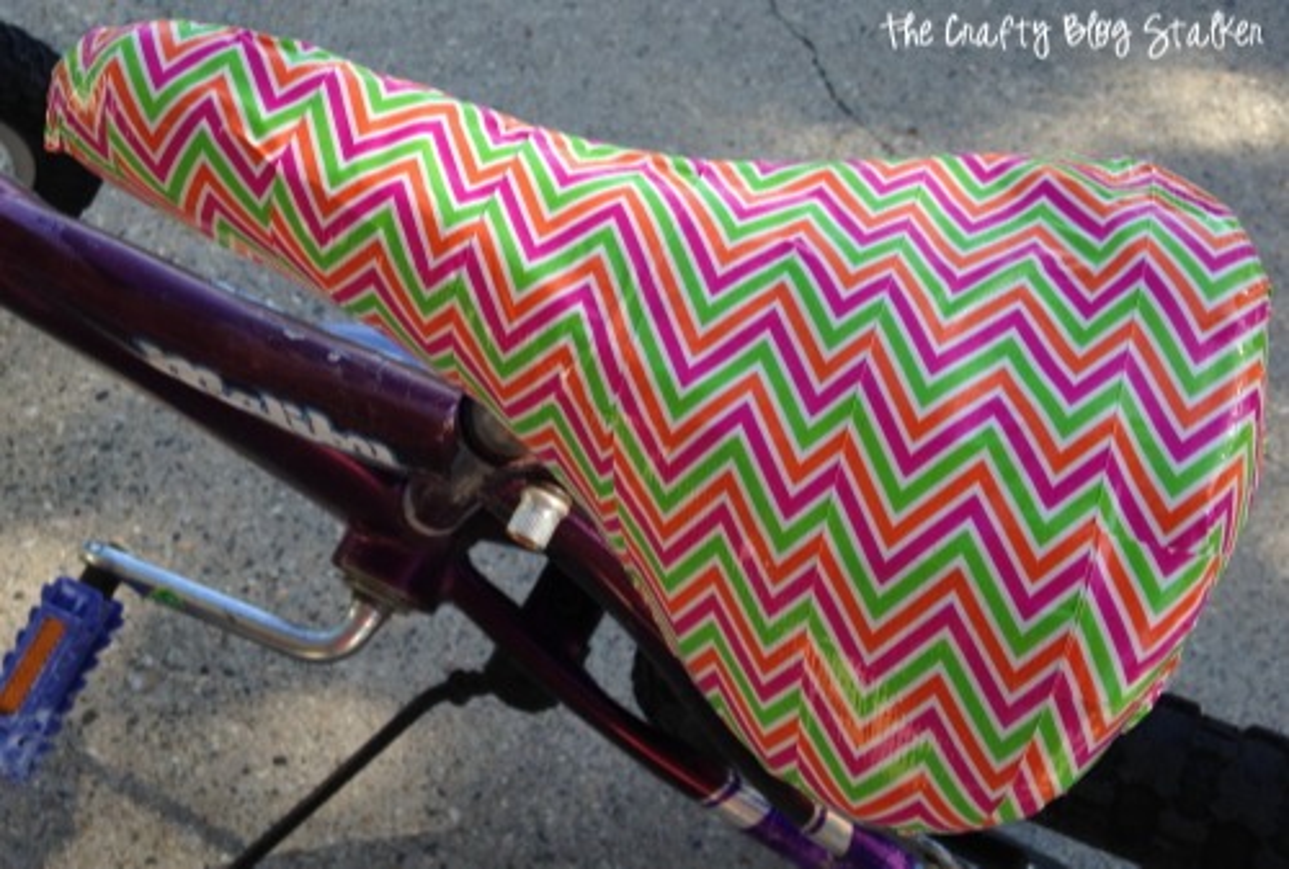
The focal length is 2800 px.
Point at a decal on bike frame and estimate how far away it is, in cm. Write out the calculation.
Pixel: (269, 408)
Edges: (135, 344), (400, 465)
Span in pixels = sqrt((400 - 135)^2 + (465 - 344)^2) = 291 px
Actual span ≈ 7.7 cm
Distance = focal length * actual span / span in pixels = 2800 * 7.7 / 291 = 74.1 cm
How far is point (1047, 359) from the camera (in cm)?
59.4
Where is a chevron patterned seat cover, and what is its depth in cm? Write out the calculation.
Pixel: (782, 395)
Edges: (70, 55), (1205, 591)
Span in pixels = sqrt((1205 - 70)^2 + (591 - 55)^2) = 1255 px
Actual span ≈ 27.3 cm
Distance = focal length * actual span / span in pixels = 2800 * 27.3 / 1255 = 60.9 cm
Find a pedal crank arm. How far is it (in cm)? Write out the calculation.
Pixel: (241, 609)
Edges: (86, 563), (364, 643)
Span in pixels = sqrt((364 - 86)^2 + (643 - 563)^2) = 289 px
Actual span ≈ 9.0 cm
Distance = focal length * actual span / span in pixels = 2800 * 9.0 / 289 = 87.2 cm
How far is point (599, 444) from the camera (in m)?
0.621
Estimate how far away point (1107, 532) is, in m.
0.590
